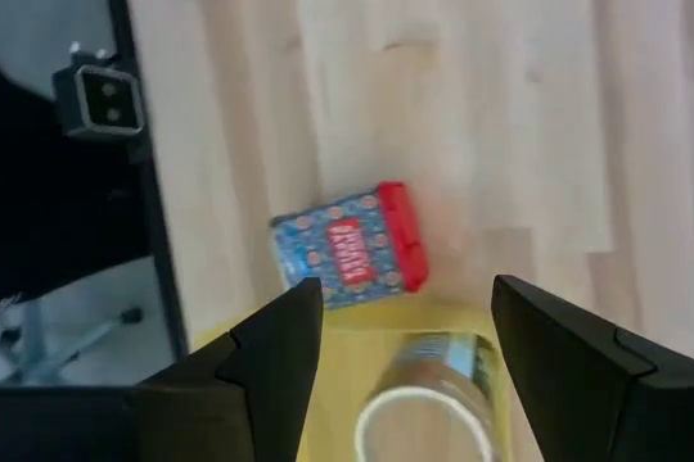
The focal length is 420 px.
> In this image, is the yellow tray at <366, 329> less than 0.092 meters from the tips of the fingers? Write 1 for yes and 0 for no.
0
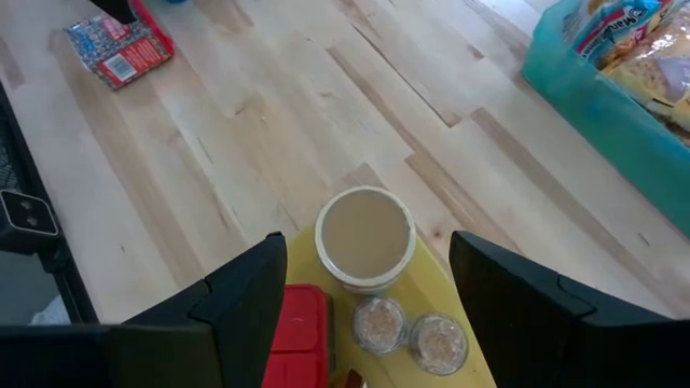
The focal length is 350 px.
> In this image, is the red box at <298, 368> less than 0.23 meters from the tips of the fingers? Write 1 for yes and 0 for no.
1
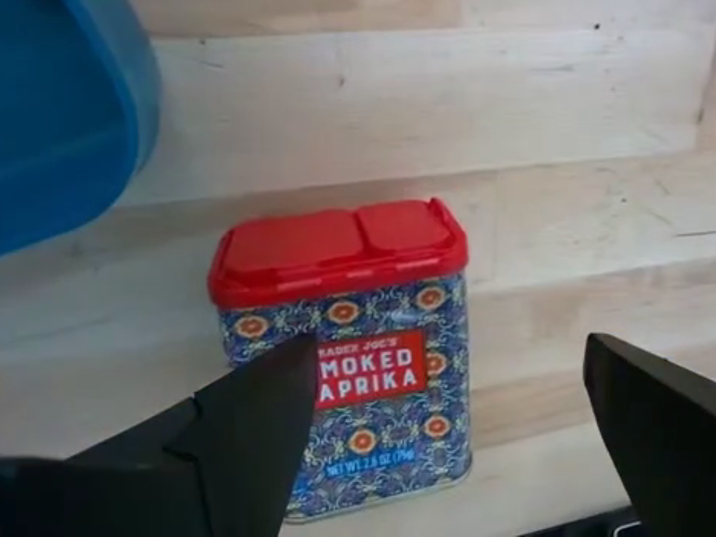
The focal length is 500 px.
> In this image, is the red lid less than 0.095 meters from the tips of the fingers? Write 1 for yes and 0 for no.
1
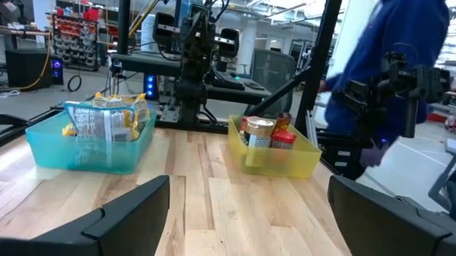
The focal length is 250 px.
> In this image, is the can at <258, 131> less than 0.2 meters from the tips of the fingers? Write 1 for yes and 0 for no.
0
